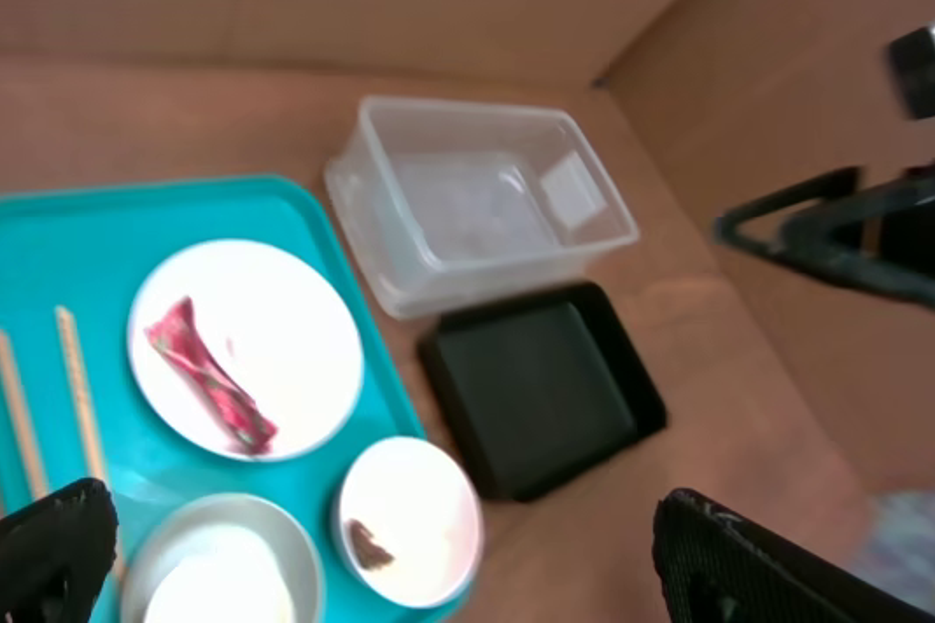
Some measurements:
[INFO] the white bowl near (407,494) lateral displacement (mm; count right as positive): 16
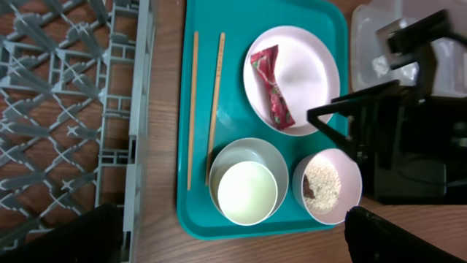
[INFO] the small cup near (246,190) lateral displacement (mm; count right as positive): 16
